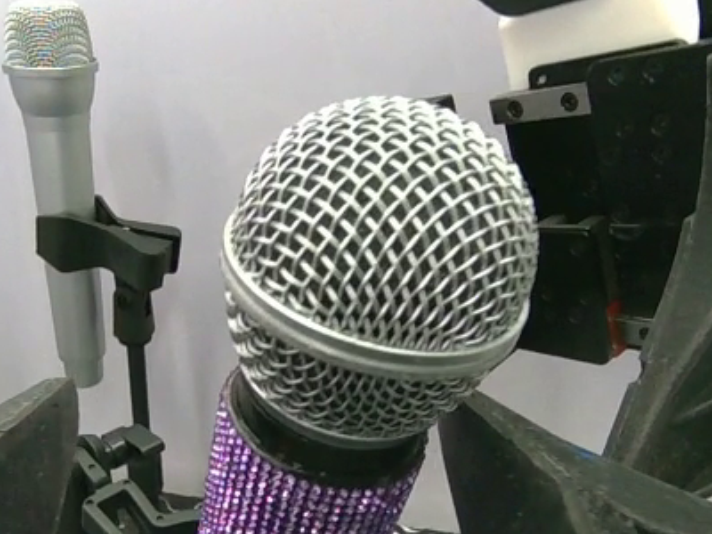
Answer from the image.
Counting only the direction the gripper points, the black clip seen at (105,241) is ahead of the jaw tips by 8.2 inches.
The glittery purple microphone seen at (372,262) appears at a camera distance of 3.8 inches.
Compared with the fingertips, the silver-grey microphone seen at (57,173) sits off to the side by 4.6 inches left.
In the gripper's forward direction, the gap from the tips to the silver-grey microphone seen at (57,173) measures 9.0 inches.
